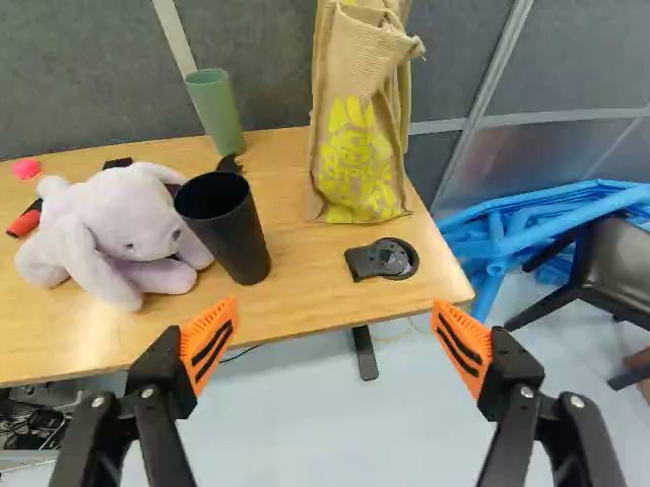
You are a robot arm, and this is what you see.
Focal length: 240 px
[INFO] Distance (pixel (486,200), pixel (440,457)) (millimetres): 1116
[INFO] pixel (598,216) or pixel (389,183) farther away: pixel (598,216)
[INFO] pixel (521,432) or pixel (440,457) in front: pixel (521,432)
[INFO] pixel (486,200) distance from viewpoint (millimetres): 1217
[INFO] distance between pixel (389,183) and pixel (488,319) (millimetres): 976
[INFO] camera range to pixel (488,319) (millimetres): 1097
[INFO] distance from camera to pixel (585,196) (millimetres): 1231
